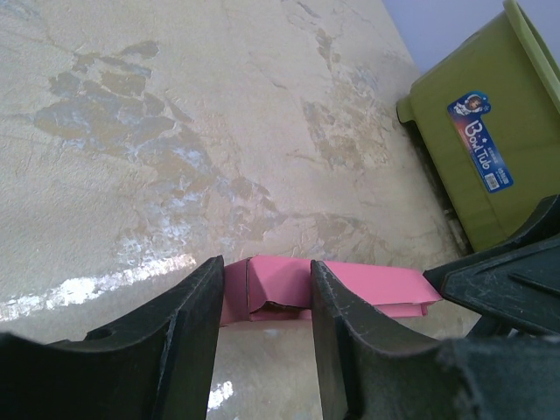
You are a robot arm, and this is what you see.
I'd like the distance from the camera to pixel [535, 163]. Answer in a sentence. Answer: In camera coordinates, pixel [535, 163] has a depth of 14.2 inches.
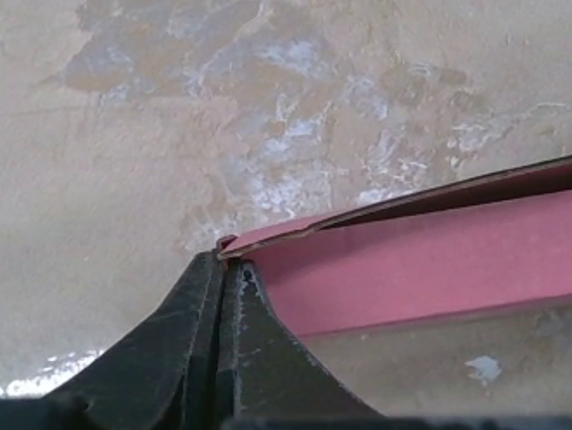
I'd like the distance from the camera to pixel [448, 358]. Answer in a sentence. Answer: In camera coordinates, pixel [448, 358] has a depth of 9.0 inches.
